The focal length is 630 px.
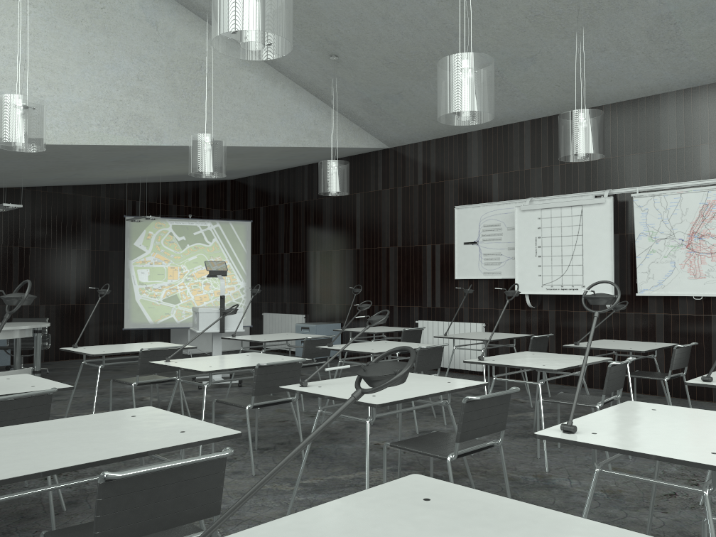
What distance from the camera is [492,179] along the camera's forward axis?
8.21 metres

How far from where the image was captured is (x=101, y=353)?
192 inches

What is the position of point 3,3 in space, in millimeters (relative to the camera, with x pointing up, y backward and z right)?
(2407, -5712, -3218)

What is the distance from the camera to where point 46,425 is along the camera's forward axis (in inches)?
92.3

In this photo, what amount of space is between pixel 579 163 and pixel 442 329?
2779 mm

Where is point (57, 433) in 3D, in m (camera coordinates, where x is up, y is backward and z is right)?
(-0.58, -2.22, -1.06)

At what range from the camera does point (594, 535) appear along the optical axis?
1331mm

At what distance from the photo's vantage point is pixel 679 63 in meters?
6.29

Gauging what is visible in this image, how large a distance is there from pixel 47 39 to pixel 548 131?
219 inches

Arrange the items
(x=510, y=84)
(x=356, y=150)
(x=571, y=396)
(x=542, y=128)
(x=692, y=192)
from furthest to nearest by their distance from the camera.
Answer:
(x=356, y=150) → (x=542, y=128) → (x=510, y=84) → (x=692, y=192) → (x=571, y=396)

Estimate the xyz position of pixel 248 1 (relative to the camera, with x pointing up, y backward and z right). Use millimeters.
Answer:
(1134, -2680, -464)

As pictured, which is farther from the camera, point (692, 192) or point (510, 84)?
point (510, 84)

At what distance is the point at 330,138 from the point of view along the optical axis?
8.58 meters

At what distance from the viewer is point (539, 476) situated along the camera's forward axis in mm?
3914

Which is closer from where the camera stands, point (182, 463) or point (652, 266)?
point (182, 463)

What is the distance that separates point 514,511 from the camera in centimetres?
147

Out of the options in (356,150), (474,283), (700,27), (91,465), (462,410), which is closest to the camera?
(91,465)

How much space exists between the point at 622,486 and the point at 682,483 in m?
0.39

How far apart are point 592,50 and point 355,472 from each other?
4855 millimetres

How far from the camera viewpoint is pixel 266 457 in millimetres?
4324

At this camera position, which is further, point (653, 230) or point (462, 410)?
point (653, 230)

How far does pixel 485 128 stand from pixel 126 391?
5501 millimetres

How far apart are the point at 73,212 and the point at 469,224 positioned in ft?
20.4
